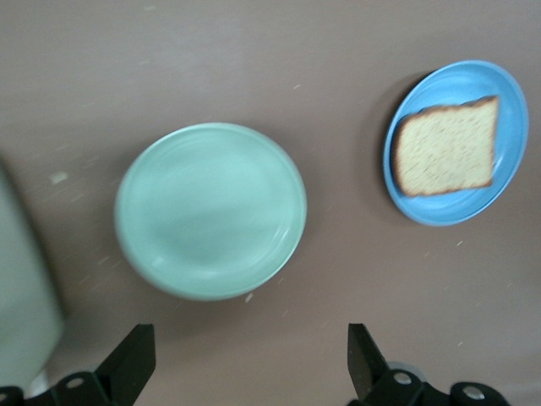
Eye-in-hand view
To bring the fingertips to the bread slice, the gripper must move 8.5 inches to the right, 4.6 inches up and 9.4 inches forward.
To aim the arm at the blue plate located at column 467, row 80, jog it 9.6 inches to the right and 7.6 inches up.
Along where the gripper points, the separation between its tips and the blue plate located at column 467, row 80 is 9.6 inches.
